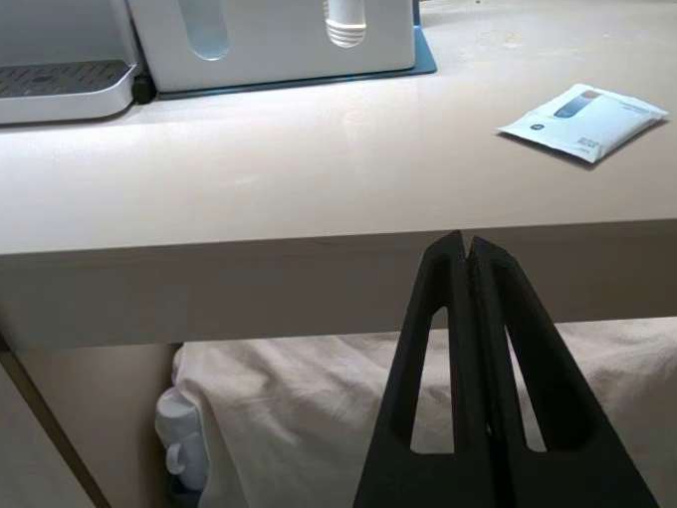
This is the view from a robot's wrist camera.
**Tell me the distance from the viewpoint to the spot at (576,92). Answer in centimeters. Tell me briefly.**
Roughly 60.2 cm.

**depth of the table at pixel (370,178)
Answer in centimeters. Tell me briefly.**
52.5 cm from the camera.

**What's the camera's distance to the spot at (155,206), in centimeters? Tell me briefly.**
Around 52.7 cm.

**Can you tell how far the spot at (535,124) is from the camera, in centimeters? Tell me briefly.**
56.2 cm from the camera.

**What is the depth value of the spot at (188,401), in centimeters? Answer in a sentence.**
It's roughly 78.4 cm from the lens.

**Let me know whether the spot at (172,291) is farther from the camera than 90 cm. (Y/N)**
N.

**The spot at (337,66) — depth, in centimeters? Tell me briefly.**
69.7 cm or so.

**Report the depth value at the spot at (631,363). Answer in centimeters. Tell me briefly.**
71.1 cm or so.

